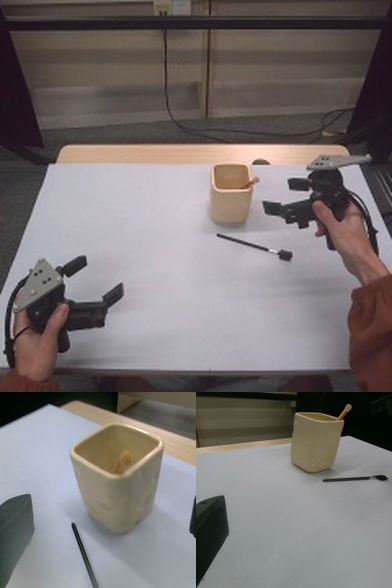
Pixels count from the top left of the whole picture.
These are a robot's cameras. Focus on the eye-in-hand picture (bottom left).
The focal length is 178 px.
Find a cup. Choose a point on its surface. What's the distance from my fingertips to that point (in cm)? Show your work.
Where the fingertips would meet: pixel (110, 499), depth ≈ 11.2 cm
Cup: pixel (118, 477), depth ≈ 15.9 cm
Forward = object depth − fingertip depth = 15.9 − 11.2 = 4.7 cm
Right of the fingertips ≈ 1.2 cm
Down from the fingertips ≈ -1.7 cm
Total distance = √(forward² + right² + down²) = √(4.7² + 1.2² + (-1.7)²) = 5.1 cm
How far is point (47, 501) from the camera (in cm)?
29.6
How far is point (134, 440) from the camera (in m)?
0.218
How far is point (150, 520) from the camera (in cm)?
24.8
